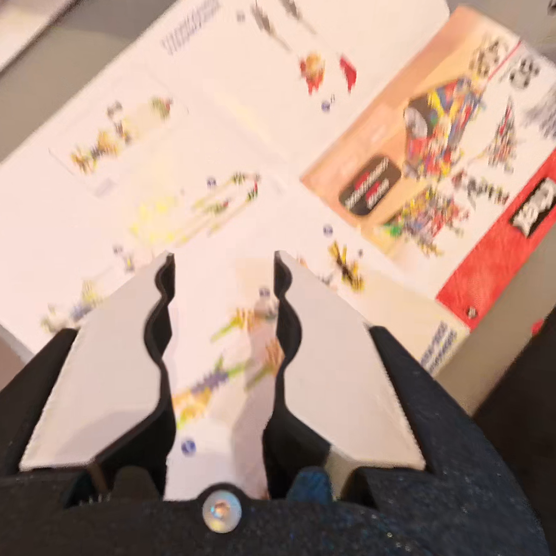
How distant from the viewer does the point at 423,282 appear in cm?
23.8

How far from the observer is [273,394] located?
0.22 m

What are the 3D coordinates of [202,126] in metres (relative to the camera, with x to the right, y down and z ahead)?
(-0.055, -0.105, 0.239)

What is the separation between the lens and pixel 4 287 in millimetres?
196

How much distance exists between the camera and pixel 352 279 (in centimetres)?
23.3

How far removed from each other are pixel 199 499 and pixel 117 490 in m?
0.01

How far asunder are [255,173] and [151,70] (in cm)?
10.1

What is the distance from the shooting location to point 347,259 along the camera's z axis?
0.23 m

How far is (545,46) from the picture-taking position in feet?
0.96

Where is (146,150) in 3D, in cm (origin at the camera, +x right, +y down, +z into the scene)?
(-9.2, -8.8, 22.9)

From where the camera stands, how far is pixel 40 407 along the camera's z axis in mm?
63

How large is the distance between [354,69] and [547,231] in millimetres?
170

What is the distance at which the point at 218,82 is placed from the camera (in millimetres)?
241

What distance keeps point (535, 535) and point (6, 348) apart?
264mm

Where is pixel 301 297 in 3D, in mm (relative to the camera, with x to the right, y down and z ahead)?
(6, 6, 106)

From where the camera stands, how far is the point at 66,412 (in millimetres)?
63
